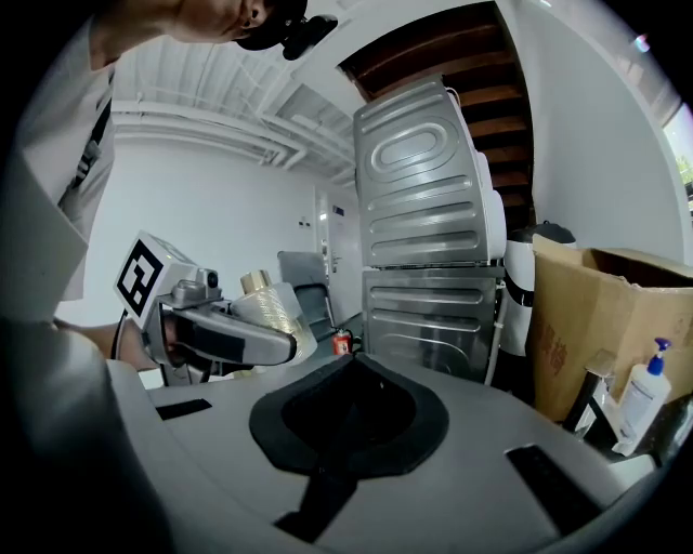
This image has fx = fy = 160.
Of the point at column 491, row 193 and the point at column 272, row 145, the camera is farther from the point at column 272, row 145.
The range from the camera to the point at column 326, row 269 is 7ft.
Seen from the camera, the point at column 345, row 286 lies at a depth of 8ft.
In camera coordinates, the point at column 274, row 251 has a depth of 6ft.
The point at column 475, row 334 and the point at column 345, row 286 are 7ft apart.
